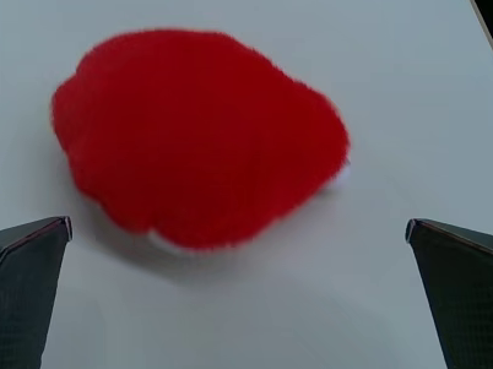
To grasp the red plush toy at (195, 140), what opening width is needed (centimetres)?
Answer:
Approximately 7.6cm.
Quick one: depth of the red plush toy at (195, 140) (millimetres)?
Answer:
124mm from the camera.
